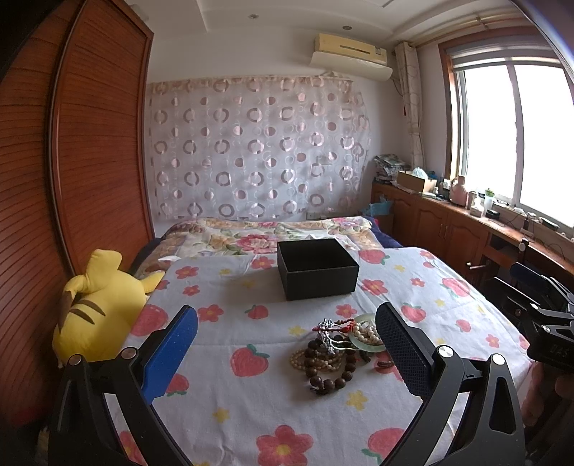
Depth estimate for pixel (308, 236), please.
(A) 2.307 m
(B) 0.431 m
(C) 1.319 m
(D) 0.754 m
C
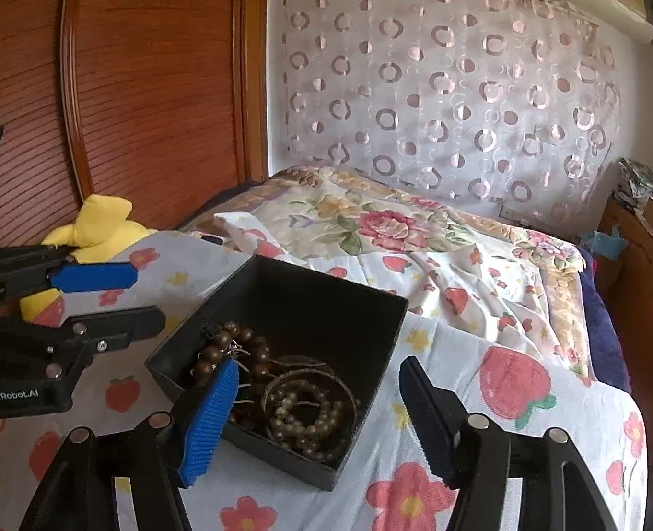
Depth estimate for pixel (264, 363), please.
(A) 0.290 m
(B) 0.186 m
B
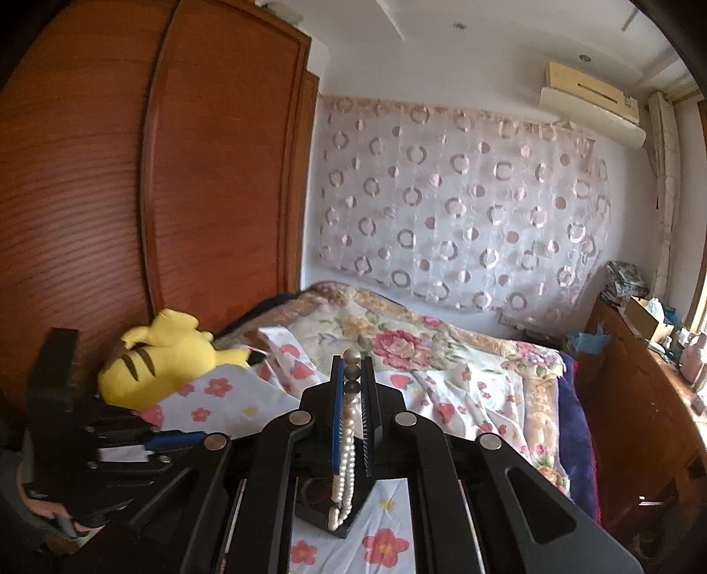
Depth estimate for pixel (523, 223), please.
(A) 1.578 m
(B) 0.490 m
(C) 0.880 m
A
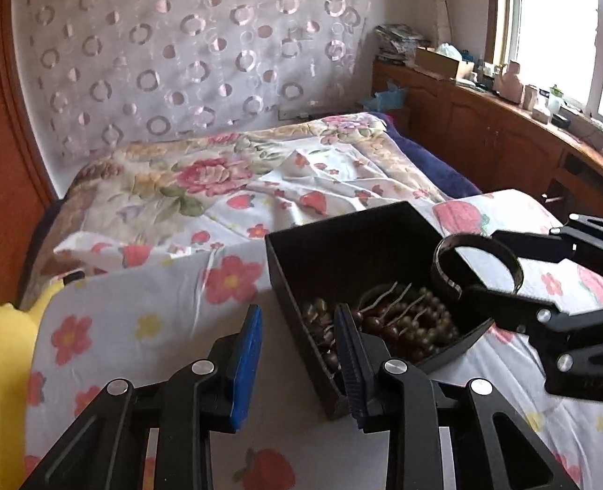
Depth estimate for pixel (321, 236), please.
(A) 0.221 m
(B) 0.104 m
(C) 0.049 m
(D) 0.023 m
A
